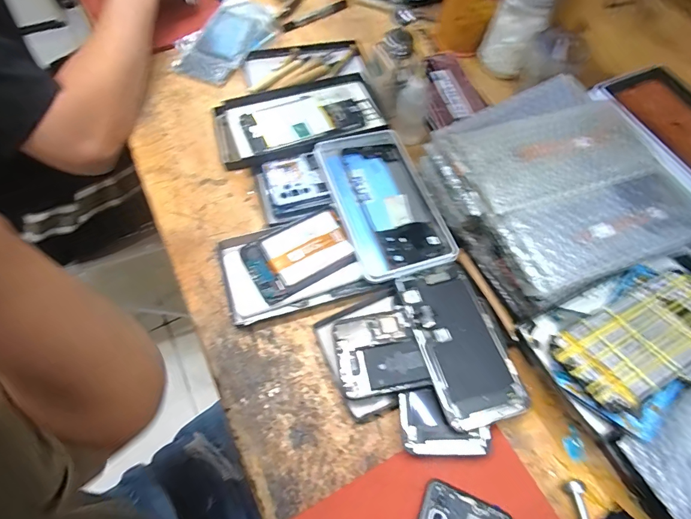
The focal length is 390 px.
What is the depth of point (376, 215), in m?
0.427
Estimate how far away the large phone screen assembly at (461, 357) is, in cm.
36.0
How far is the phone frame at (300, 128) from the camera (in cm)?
49.7
